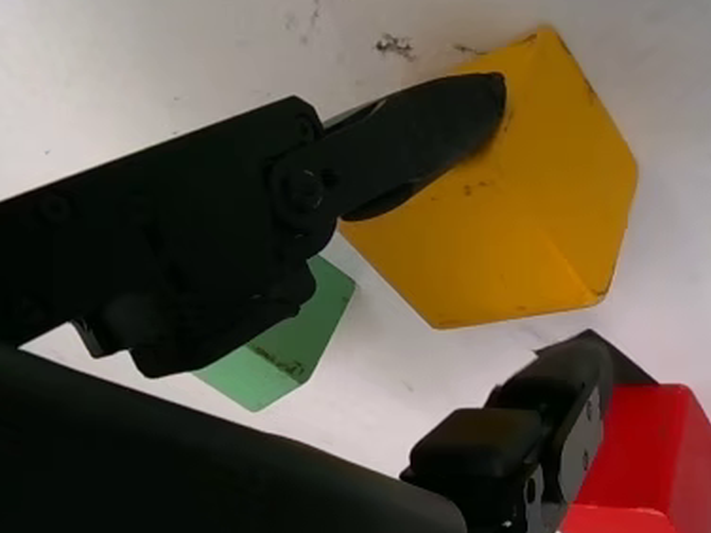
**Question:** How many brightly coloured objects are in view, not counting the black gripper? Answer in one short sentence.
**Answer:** There are three brightly coloured objects.

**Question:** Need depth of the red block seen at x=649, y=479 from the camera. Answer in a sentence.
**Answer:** It's about 22.5 cm away.

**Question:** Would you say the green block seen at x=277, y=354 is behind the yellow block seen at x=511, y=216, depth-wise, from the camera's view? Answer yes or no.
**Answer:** Yes

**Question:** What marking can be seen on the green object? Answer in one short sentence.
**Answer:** It has a dark, scuffed smudge on it.

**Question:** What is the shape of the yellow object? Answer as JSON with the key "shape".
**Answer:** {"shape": "block with flat faces"}

